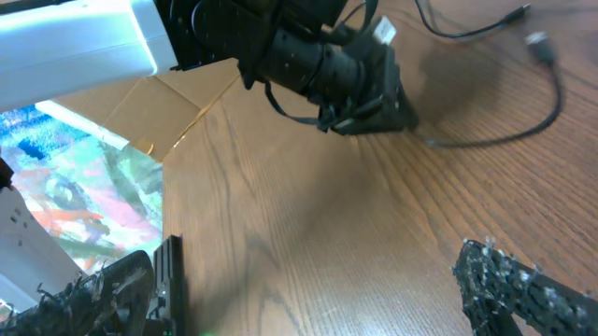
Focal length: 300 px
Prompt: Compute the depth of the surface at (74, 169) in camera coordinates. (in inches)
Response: Roughly 33.4in.

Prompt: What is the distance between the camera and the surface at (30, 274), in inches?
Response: Roughly 11.3in.

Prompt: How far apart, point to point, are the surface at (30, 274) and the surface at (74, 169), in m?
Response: I'd say 0.679m.

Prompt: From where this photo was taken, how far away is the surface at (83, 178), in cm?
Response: The camera is 87.3cm from the surface at (83, 178).

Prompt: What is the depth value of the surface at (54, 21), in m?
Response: About 0.183m from the camera.

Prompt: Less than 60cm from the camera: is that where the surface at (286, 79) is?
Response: yes

